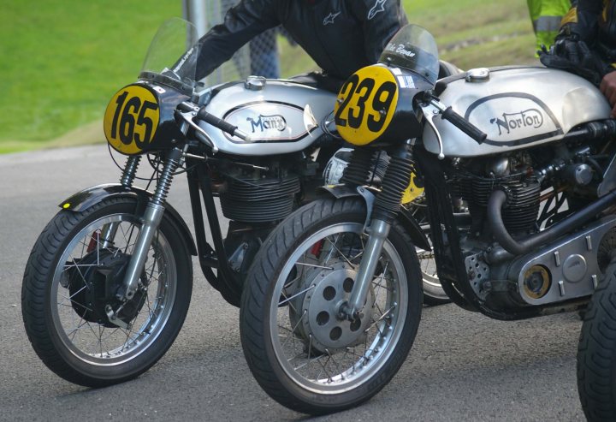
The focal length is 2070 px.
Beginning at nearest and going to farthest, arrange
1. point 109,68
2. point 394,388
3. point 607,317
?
point 607,317
point 394,388
point 109,68

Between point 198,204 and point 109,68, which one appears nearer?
point 198,204

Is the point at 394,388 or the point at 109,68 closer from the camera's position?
the point at 394,388

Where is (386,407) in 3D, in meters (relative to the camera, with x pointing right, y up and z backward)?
(0.30, -0.75, -7.93)

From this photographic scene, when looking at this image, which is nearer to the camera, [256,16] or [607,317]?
[607,317]

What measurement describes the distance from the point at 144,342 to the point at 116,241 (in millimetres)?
473

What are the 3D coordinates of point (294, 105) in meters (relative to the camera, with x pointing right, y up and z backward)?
(-0.06, 0.45, -8.80)

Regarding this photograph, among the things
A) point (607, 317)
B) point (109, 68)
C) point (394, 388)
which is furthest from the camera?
point (109, 68)

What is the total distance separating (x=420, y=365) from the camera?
8.87 meters

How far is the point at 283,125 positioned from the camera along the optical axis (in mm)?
8641

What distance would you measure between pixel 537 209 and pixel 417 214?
1830 mm

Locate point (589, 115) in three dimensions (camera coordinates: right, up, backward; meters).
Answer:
(1.11, 0.38, -8.20)

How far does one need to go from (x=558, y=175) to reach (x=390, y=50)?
938 millimetres

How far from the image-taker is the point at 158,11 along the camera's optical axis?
155 feet

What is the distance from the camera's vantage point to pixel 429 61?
778 centimetres

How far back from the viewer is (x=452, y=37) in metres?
28.9

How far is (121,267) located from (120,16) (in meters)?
39.0

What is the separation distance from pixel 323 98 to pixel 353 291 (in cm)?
155

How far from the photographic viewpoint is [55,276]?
8.08 meters

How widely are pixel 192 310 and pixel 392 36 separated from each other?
276 centimetres

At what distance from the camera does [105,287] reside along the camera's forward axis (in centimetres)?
825

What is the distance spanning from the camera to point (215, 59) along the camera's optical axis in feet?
30.8

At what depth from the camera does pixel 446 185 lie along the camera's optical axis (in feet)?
26.1
